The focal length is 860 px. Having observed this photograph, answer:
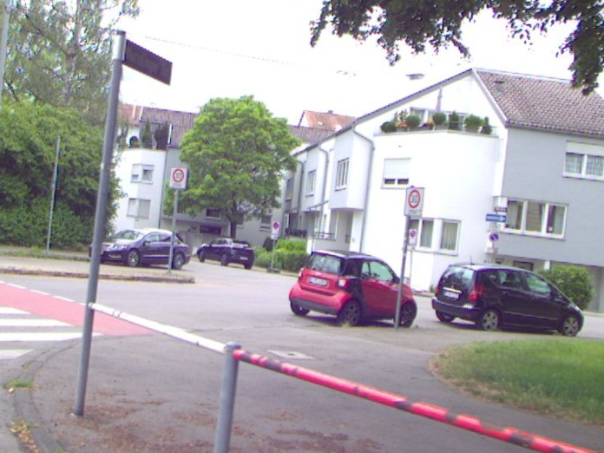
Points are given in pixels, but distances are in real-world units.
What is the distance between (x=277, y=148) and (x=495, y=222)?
30827 millimetres

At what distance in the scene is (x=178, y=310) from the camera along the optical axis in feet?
55.9

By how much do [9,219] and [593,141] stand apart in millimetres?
25492

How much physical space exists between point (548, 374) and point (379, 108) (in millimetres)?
33569

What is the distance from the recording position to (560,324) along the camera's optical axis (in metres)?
22.5

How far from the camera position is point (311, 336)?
15013mm

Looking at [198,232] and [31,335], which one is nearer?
[31,335]

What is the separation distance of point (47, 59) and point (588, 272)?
29.9 meters

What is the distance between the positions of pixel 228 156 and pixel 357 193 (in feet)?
60.1

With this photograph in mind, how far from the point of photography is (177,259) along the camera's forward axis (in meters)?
33.1

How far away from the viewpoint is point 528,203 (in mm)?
39622

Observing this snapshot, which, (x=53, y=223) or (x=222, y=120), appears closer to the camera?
(x=53, y=223)

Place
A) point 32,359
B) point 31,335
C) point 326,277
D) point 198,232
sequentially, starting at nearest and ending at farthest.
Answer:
point 32,359
point 31,335
point 326,277
point 198,232

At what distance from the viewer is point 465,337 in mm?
18612

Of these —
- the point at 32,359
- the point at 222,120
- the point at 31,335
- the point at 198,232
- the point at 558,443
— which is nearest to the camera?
the point at 558,443

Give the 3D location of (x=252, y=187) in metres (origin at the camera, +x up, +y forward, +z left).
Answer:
(2.60, 58.42, 3.56)

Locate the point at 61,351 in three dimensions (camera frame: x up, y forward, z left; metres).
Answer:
(-1.45, 10.06, 2.92)

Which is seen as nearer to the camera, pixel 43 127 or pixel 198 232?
pixel 43 127

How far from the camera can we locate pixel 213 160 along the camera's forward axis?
60460mm

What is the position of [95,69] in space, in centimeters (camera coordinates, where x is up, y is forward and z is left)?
(727, 4028, 998)

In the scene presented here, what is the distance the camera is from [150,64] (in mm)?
7181

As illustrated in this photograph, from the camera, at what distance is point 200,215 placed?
6754cm

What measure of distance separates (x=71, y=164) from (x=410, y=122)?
16.4 metres
